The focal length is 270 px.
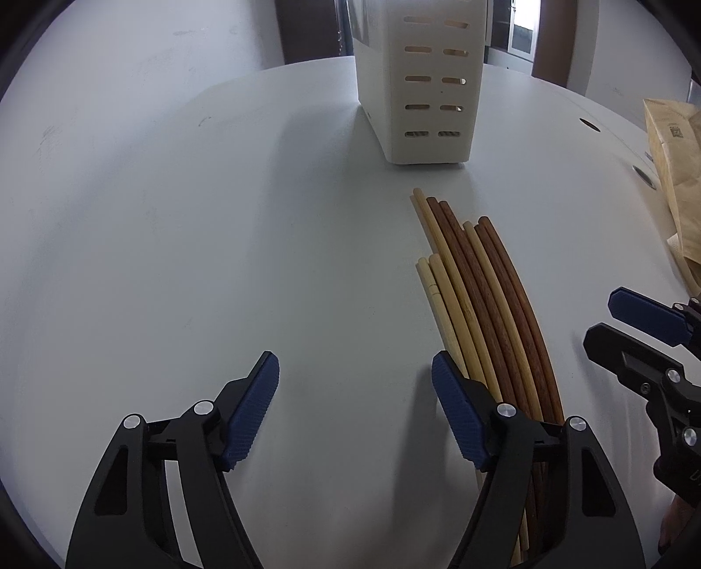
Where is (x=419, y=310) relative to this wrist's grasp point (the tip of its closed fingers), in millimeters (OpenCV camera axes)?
(32, -24, 1)

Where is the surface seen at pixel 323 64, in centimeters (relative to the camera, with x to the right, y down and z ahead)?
(-8.4, -58.8, 51.8)

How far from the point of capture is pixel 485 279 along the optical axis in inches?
5.26

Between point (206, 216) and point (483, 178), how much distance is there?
0.748 ft

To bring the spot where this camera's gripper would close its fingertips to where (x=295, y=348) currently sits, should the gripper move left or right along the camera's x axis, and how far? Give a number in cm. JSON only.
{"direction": "left", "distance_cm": 2.8}

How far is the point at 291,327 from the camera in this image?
13.1cm

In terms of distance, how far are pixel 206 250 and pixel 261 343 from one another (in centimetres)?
8.8

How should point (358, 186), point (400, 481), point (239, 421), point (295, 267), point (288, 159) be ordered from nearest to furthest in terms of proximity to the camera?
point (239, 421) < point (400, 481) < point (295, 267) < point (358, 186) < point (288, 159)

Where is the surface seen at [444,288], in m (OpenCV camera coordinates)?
(0.046, -0.001, 0.133)

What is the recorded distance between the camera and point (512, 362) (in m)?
0.107

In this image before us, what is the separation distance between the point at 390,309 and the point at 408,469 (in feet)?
0.252

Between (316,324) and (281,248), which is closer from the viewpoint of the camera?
(316,324)

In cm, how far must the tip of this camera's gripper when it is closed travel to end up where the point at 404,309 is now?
3.5

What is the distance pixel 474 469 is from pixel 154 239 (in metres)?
0.271

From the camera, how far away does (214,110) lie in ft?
1.242

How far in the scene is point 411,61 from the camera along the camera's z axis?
0.410ft

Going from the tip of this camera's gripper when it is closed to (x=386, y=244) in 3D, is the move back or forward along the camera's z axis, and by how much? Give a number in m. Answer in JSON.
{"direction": "forward", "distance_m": 0.025}

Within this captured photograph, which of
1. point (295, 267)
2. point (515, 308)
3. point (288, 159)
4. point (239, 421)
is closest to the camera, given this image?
point (239, 421)

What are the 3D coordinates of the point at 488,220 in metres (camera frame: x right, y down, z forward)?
(0.087, -0.045, 0.156)

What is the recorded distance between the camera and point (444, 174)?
193 mm

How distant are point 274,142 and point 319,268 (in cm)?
18.8

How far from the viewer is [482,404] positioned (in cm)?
7.1

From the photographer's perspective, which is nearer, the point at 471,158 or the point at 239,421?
the point at 239,421

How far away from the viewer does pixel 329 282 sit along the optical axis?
0.144 meters

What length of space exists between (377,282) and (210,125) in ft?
1.299

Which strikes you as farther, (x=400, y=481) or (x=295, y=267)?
(x=295, y=267)

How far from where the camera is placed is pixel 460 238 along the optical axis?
150 mm
